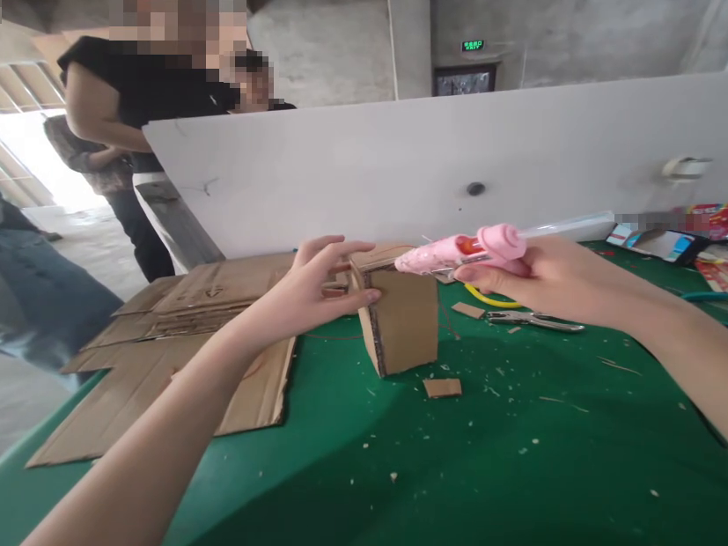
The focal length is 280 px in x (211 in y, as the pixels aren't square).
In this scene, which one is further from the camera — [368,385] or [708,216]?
[708,216]

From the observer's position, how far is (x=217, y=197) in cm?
53.1

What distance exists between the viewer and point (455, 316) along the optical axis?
43.9 cm

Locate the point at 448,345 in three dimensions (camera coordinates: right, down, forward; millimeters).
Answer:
(121, 133, 389)

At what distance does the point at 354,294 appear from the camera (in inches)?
10.13

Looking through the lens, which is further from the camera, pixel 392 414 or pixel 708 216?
pixel 708 216

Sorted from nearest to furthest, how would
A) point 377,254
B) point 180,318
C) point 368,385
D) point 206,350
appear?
1. point 206,350
2. point 377,254
3. point 368,385
4. point 180,318

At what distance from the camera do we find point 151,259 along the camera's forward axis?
1.83 meters

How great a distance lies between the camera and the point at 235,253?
62.0cm

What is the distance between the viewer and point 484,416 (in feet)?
0.95

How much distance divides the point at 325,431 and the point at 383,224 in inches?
16.60

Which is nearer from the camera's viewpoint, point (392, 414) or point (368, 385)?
point (392, 414)

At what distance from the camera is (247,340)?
22.8cm

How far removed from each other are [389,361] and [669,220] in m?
0.70

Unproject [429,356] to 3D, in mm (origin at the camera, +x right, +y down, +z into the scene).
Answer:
(84, 138, 354)

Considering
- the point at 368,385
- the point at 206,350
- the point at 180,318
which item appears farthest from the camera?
the point at 180,318

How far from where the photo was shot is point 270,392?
353mm

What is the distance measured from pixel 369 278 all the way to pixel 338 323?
0.23 metres

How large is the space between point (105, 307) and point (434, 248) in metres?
0.86

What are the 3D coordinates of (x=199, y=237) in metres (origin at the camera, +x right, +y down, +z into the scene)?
(-0.340, -0.102, 0.605)

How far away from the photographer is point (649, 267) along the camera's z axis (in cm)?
49.1

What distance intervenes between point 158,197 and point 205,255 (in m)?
0.17

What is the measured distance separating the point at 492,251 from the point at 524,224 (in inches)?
20.93
